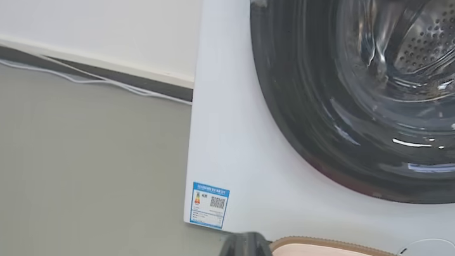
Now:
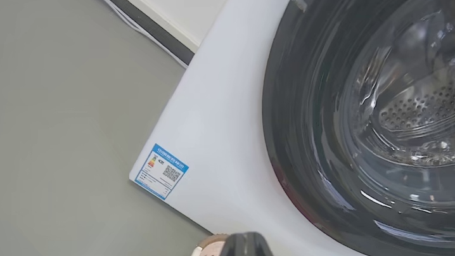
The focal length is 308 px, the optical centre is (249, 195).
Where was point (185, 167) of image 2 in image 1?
[226, 192]
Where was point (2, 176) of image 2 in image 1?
out of view
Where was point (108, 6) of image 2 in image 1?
[117, 84]
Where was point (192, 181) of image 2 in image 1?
[239, 201]
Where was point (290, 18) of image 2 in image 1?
[258, 19]
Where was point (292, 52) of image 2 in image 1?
[273, 45]
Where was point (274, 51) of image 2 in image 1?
[256, 52]
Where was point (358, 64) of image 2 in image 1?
[341, 25]
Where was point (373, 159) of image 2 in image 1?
[399, 106]
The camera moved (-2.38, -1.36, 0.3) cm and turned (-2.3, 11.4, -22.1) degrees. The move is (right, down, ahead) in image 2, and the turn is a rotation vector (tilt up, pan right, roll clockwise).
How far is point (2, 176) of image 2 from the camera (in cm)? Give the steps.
In image 1: out of view, so can't triangulate
Estimated depth ≈ 46.5 cm
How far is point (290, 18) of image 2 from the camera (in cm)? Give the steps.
In image 1: (258, 19)
Lens distortion: small
Without the rotation = (258, 19) rotated by (2.3, -11.4, 22.1) degrees = (267, 9)
Shift in x = 267 − 290 = -23 px
Pixels from centre = 267 − 249 = 18 px
Depth = (focal length × move right − pixels from centre × move ahead) / shift = (308 × (-2.38) − 18 × 0.3) / (-23) = (-733.04 − 5.4) / (-23) = -738.44 / (-23) = 32.1 cm
